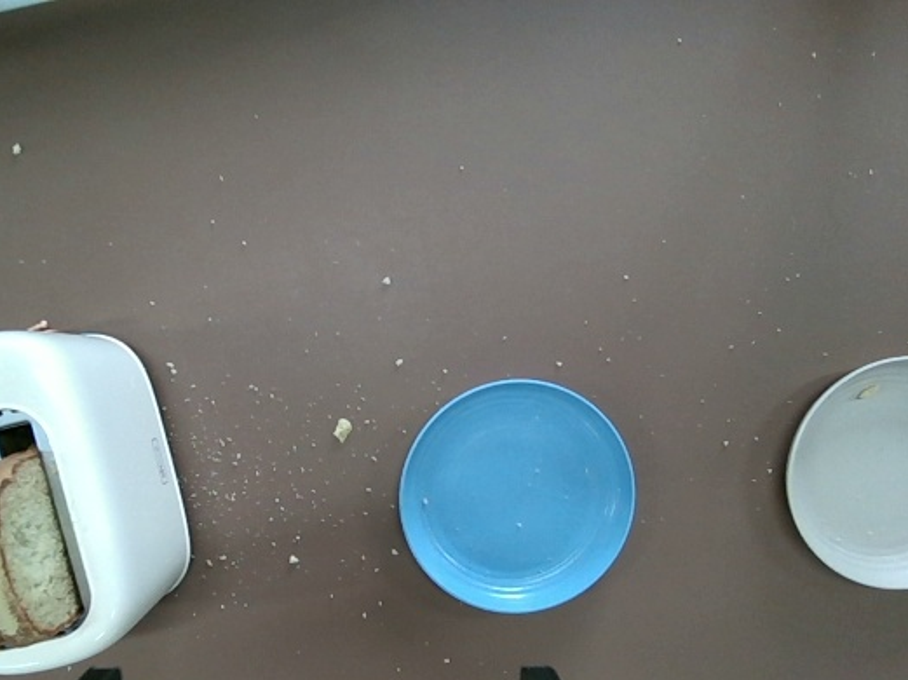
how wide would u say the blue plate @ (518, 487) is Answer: The blue plate @ (518, 487) is approximately 19.6 cm in width.
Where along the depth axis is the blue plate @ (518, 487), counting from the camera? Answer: Looking through the camera, the blue plate @ (518, 487) is about 57.9 cm away.
